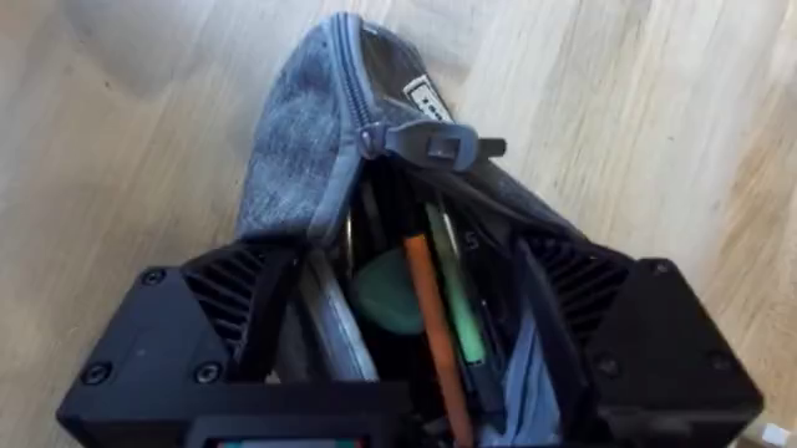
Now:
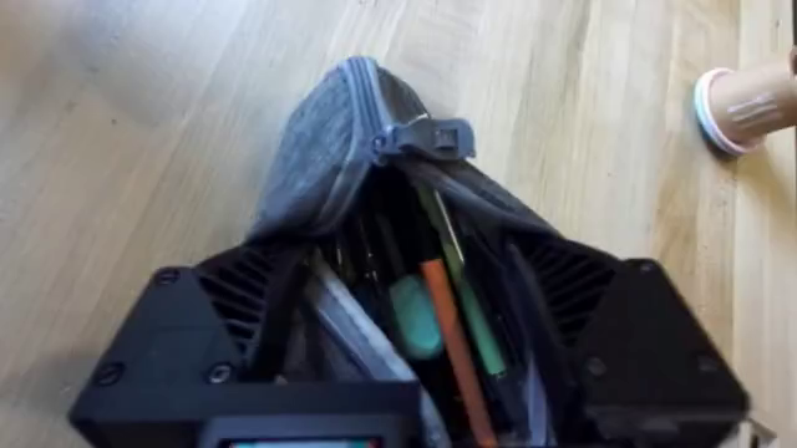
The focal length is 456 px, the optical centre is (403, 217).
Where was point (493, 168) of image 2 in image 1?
[512, 132]
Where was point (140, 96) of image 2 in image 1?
[130, 57]
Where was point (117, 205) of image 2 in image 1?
[108, 168]
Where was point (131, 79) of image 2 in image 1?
[123, 39]
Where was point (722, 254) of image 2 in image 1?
out of view
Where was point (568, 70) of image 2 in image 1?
[634, 5]
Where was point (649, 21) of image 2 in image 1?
out of view
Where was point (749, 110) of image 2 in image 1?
out of view
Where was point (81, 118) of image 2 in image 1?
[77, 82]
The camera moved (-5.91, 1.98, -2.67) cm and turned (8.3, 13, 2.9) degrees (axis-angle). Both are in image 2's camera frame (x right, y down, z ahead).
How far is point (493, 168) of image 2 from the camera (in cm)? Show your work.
Same point in image 1: (512, 132)
Lens distortion: small
Without the rotation = (512, 132) rotated by (-8.3, -13, -2.9) degrees = (403, 198)
Disparity in x = 403 - 493 = -90 px
Pixels from centre = 403 - 403 = 0 px
Depth = (focal length * move right - pixels from centre * move ahead) / disparity = (456 * (-5.91) - 0 * (-2.67)) / (-90) = (-2694.96 - 0) / (-90) = -2694.96 / (-90) = 29.9 cm
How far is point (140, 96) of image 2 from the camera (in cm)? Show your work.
Same point in image 1: (130, 57)
Lens distortion: small
Without the rotation = (130, 57) rotated by (-8.3, -13, -2.9) degrees = (-27, 124)
Disparity in x = -27 - 140 = -167 px
Pixels from centre = -27 - 403 = -430 px
Depth = (focal length * move right - pixels from centre * move ahead) / disparity = (456 * (-5.91) - (-430) * (-2.67)) / (-167) = (-2694.96 - 1148.1) / (-167) = -3843.06 / (-167) = 23.0 cm
